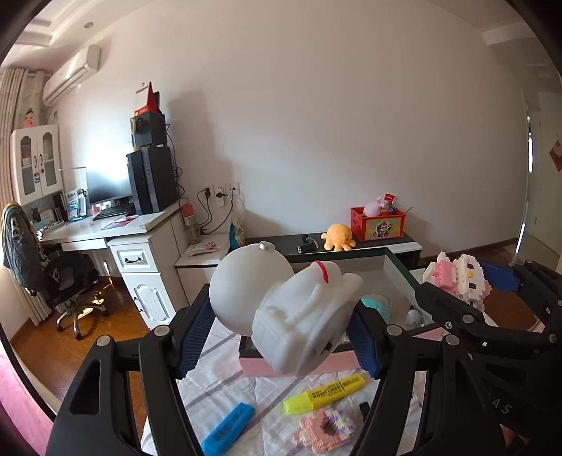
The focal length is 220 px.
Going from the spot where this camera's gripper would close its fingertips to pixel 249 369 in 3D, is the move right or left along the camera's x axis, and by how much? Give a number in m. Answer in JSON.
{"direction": "left", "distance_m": 0.034}

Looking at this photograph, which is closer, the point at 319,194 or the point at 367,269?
the point at 367,269

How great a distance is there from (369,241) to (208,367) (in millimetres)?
1232

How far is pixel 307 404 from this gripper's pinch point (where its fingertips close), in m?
0.176

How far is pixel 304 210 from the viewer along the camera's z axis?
143.5cm

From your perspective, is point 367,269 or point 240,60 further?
point 240,60

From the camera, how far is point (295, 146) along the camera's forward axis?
129.3cm

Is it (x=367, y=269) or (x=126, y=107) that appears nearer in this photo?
(x=367, y=269)

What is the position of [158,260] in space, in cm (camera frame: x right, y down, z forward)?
(-60.0, 15.4, 98.4)

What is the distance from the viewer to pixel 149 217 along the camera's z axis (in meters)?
1.014

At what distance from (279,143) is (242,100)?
0.382m

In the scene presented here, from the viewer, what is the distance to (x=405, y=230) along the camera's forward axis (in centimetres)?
149.2

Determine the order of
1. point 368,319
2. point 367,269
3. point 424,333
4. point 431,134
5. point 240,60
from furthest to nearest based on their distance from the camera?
point 431,134
point 240,60
point 367,269
point 424,333
point 368,319

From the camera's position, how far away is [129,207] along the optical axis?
47.81 inches

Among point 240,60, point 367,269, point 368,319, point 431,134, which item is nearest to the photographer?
point 368,319

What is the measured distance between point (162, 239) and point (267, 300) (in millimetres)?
1141

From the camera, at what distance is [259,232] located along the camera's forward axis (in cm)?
148.5

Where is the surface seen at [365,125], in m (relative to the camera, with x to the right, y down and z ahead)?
(0.602, -0.709, 1.238)

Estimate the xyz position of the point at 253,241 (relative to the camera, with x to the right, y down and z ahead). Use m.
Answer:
(-0.151, 0.072, 1.439)

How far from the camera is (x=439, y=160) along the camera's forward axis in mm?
1290

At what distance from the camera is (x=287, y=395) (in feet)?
0.691

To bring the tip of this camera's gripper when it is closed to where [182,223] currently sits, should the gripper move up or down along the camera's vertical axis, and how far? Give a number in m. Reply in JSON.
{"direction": "up", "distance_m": 0.078}

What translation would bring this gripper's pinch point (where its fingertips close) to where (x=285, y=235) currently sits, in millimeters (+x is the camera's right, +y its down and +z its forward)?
(67, 1, 1354)

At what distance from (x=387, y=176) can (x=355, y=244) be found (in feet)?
1.882

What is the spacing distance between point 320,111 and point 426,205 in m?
1.093

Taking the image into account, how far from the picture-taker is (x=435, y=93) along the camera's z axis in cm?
110.5

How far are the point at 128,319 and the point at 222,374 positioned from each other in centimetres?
152.6
